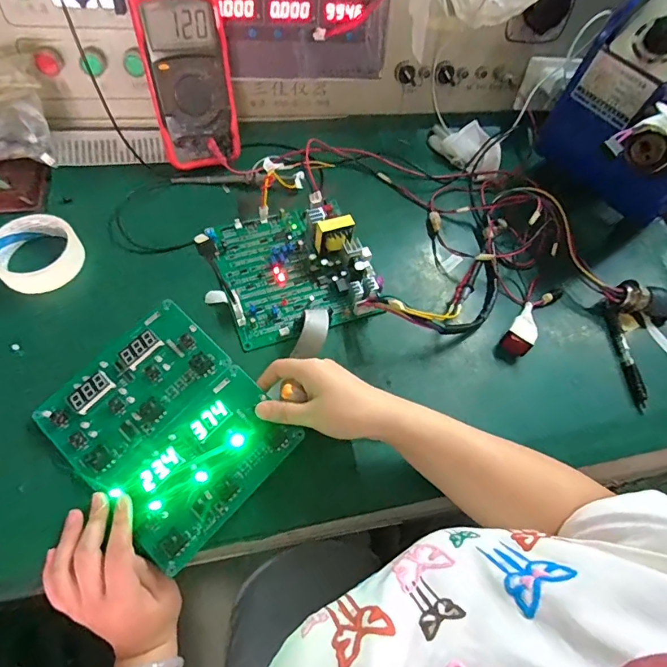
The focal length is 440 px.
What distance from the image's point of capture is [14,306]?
474 millimetres

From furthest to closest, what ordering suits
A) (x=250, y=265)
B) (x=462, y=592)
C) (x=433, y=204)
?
(x=433, y=204), (x=250, y=265), (x=462, y=592)

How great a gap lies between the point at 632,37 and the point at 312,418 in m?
0.53

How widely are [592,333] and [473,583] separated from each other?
0.38 metres

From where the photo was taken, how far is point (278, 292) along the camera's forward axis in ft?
1.70

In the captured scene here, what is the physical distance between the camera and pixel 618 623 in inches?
8.51

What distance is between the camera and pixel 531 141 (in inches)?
25.20

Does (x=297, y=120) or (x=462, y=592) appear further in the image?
(x=297, y=120)

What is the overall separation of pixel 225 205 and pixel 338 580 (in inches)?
20.10

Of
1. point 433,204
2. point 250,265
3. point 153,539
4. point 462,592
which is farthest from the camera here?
point 433,204

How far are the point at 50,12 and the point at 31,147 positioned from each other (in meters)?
0.15

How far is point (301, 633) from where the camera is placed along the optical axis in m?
0.30

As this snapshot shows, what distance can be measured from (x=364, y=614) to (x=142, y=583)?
0.671 ft

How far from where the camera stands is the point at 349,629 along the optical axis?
11.00 inches

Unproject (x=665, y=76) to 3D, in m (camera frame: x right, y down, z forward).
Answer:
(0.343, -0.266, 0.453)

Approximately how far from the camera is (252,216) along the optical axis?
0.56 m

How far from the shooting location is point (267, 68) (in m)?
0.58

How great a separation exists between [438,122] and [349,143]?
138mm

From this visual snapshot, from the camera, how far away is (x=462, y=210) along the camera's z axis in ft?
1.96

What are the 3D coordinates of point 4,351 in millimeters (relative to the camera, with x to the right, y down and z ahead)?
(-339, 19, 452)

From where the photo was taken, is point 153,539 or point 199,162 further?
point 199,162

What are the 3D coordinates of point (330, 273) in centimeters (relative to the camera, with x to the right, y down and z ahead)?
(-0.4, -7.3, 52.9)

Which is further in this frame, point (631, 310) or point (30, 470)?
point (631, 310)
